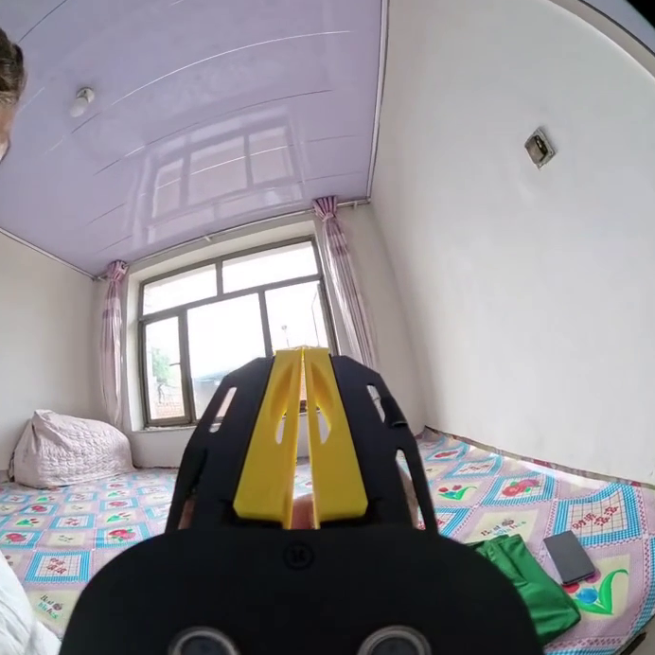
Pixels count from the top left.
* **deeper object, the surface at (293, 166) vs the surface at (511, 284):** The surface at (293, 166)
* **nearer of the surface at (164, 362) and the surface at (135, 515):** The surface at (135, 515)
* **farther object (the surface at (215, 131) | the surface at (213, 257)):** The surface at (213, 257)
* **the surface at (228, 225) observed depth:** 3.13 m
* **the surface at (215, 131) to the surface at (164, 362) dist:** 2.75 m
